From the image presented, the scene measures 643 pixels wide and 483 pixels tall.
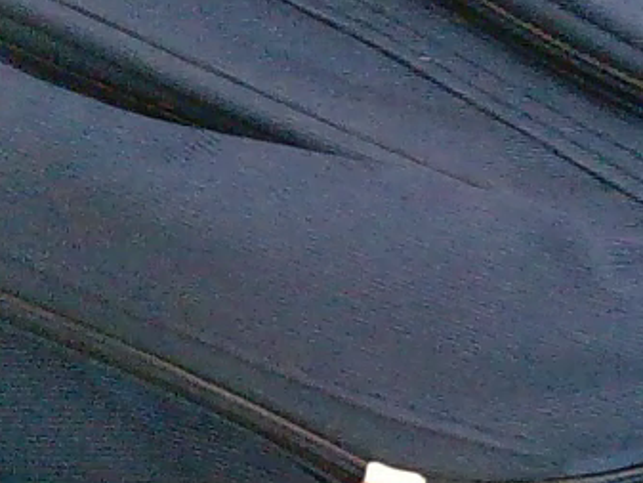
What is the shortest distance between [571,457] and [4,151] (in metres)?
0.090

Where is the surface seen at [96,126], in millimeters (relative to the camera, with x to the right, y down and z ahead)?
(-31, -16, 108)

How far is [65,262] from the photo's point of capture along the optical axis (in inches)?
4.25

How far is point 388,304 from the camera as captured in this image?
103mm

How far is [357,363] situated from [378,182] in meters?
0.026

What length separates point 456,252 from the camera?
10.6 centimetres

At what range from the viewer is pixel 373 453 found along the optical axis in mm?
101

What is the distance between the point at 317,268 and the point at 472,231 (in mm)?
23

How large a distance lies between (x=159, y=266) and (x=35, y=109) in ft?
0.092

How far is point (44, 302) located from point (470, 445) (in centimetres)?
6.4

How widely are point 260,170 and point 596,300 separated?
0.052 metres

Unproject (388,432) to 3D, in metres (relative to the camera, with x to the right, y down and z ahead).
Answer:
(0.009, 0.026, 0.102)

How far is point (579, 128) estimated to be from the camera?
0.418ft

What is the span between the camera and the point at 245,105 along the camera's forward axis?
117 mm

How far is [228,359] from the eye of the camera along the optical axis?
105mm

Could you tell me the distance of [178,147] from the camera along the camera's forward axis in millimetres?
108

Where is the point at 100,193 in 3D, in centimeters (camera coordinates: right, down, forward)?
(-3.0, -0.6, 10.6)

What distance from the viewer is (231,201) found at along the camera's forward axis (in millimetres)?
105
